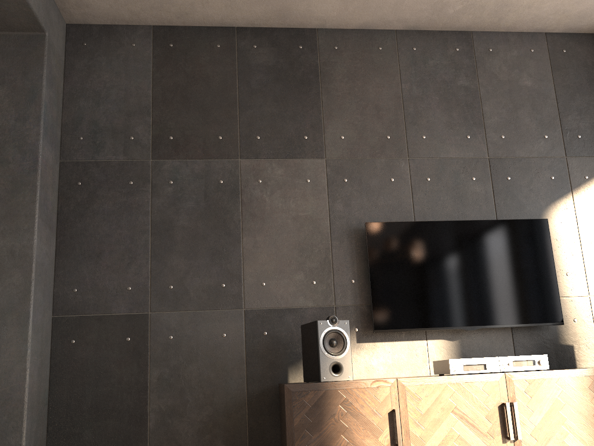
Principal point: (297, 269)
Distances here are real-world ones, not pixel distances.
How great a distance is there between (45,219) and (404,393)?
2.31m

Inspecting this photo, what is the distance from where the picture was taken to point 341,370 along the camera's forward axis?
276 cm

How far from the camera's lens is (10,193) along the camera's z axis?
9.74 feet

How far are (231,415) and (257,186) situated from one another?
148cm

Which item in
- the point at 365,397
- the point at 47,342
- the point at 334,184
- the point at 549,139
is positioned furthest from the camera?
the point at 549,139

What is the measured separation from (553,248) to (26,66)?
3622 mm

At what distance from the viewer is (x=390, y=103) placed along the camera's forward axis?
3.65 m

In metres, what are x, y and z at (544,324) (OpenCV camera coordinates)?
(1.60, 0.35, 3.32)

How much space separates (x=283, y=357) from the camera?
321 centimetres

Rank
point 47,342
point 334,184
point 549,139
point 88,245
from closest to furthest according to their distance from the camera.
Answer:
point 47,342 → point 88,245 → point 334,184 → point 549,139

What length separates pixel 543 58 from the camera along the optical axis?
12.6 feet

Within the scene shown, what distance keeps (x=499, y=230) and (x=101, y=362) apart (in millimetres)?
2696

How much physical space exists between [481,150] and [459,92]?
47 cm

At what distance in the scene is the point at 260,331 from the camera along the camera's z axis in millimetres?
3231

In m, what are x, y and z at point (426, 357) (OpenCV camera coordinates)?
(0.83, 0.56, 3.29)

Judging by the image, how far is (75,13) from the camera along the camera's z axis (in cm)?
346

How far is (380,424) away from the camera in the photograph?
267 cm

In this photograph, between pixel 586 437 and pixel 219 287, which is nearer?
pixel 586 437

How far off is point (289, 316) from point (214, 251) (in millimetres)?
640

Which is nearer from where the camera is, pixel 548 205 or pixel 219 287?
pixel 219 287

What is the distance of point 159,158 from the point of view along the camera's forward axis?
3.41 meters

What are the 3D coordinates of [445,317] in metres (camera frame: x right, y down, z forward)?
(0.95, 0.31, 3.27)

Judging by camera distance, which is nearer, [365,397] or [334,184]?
[365,397]
